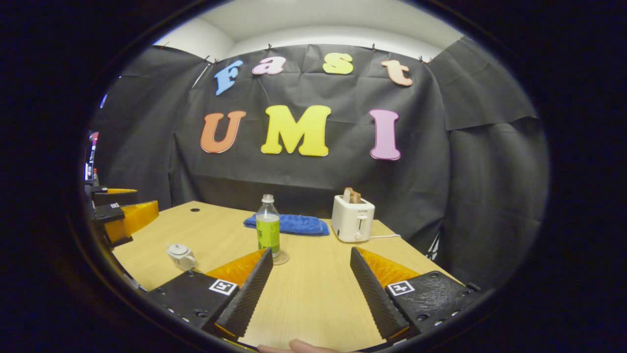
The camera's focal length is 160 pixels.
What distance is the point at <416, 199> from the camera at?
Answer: Close to 0.70 m.
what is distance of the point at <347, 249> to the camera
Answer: Looks like 0.48 m.
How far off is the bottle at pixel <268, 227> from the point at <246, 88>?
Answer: I'd say 1.02 m.
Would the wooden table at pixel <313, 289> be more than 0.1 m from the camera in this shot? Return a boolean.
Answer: True
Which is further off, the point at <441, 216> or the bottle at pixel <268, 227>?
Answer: It would be the point at <441, 216>.
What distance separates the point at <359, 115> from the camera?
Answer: 0.74 m from the camera.
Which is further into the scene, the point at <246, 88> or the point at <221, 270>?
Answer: The point at <246, 88> lies farther out.
